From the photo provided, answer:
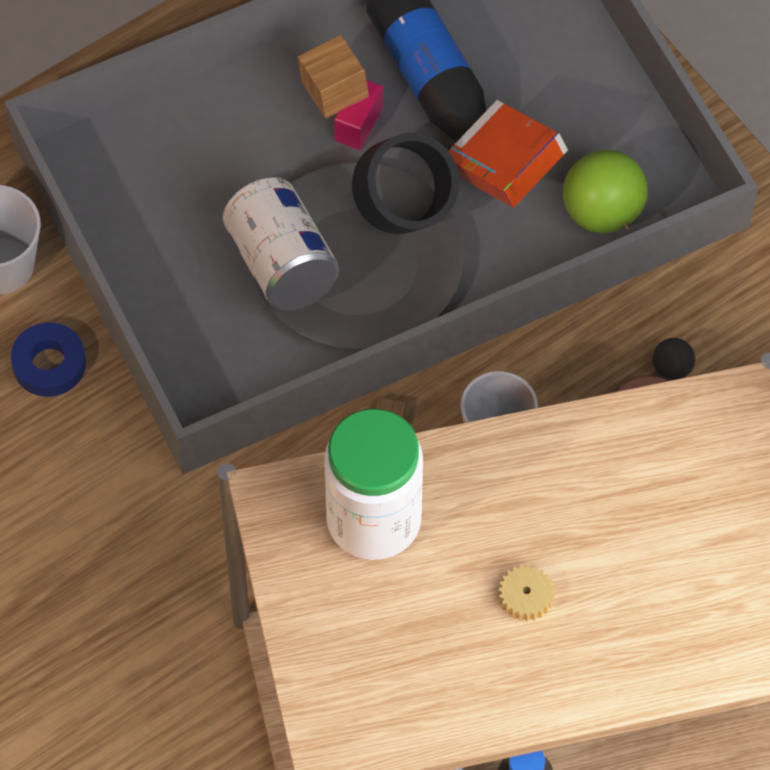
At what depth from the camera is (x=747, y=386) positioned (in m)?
2.666

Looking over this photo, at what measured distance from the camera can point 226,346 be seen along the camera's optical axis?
9.948 feet

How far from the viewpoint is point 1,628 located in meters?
2.904

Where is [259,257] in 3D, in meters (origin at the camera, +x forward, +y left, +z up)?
(2.973, 0.116, 0.118)

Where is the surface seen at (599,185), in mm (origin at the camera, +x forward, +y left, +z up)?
(3024, -202, 187)

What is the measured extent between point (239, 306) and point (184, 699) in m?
0.401

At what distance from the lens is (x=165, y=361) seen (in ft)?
9.925

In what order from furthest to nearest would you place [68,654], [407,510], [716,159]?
[716,159]
[68,654]
[407,510]

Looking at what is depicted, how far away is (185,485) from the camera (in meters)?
2.970

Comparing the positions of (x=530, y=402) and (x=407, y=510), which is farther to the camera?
(x=530, y=402)

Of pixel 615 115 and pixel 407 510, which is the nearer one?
pixel 407 510

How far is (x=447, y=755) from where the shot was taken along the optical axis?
2518mm

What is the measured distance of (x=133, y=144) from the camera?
10.282 ft

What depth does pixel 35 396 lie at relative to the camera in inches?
118.56

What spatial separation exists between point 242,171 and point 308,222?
156mm

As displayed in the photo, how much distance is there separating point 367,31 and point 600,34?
23.1 cm

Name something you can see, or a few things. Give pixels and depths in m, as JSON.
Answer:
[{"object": "can", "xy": [280, 243], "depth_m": 2.965}, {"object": "block", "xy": [359, 118], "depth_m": 3.099}]

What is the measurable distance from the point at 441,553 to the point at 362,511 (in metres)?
0.115
